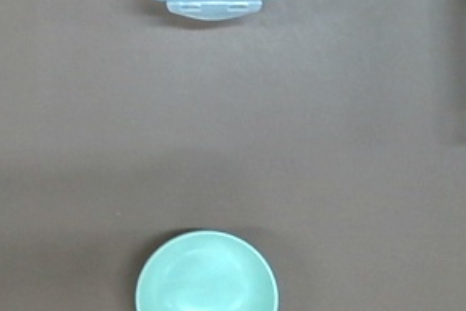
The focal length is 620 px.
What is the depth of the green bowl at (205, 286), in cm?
60.2
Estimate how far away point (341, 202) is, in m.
0.628
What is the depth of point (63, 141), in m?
0.632
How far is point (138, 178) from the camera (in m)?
0.634
